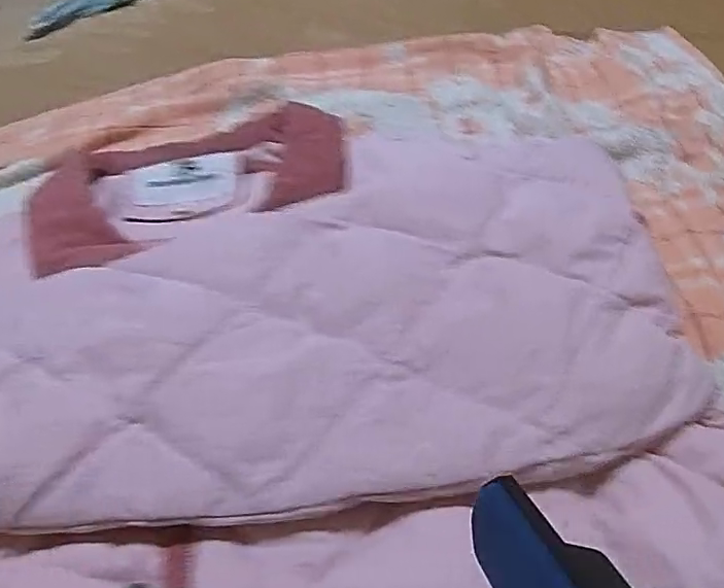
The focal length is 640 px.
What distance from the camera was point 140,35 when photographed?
79.2 cm

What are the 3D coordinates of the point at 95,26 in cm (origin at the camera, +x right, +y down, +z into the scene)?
(-40.1, -43.0, 87.0)

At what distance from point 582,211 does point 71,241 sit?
1.039ft

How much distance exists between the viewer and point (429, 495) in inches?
9.34

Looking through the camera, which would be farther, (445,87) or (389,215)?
(445,87)

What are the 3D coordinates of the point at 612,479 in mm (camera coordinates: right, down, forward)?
(108, 74, 242)

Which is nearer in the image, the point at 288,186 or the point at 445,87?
the point at 288,186

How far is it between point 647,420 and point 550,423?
46 millimetres

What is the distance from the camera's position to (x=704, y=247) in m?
0.37

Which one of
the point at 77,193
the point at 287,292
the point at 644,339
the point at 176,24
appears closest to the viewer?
the point at 644,339

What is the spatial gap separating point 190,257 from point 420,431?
0.518 ft

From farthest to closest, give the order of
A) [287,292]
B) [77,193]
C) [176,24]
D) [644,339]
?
[176,24], [77,193], [287,292], [644,339]

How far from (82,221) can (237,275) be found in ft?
0.52

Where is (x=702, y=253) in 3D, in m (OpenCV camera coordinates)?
(0.221, -0.026, 0.363)

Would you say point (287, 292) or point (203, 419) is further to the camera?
point (287, 292)

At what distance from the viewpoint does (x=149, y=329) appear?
0.29 metres

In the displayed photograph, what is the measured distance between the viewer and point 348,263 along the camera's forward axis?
309 millimetres

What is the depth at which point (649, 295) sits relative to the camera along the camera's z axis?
28.3 centimetres

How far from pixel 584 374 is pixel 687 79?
422 mm

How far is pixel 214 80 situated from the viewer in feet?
1.96

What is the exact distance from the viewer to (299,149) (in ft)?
1.41

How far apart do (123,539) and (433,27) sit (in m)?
0.62

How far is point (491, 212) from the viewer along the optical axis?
32.7 centimetres
